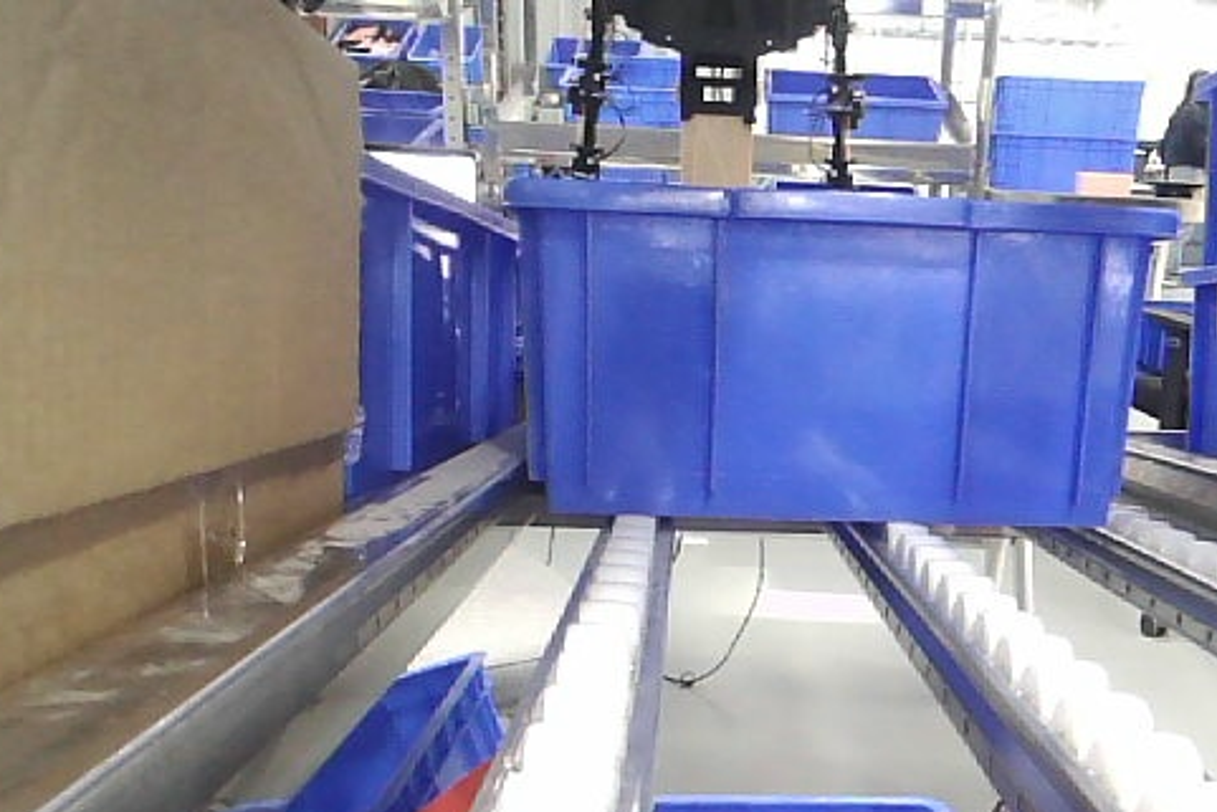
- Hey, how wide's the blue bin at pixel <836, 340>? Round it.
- 18 cm
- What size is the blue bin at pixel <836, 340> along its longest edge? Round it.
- 34 cm
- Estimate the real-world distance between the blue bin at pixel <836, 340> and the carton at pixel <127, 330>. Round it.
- 40 cm
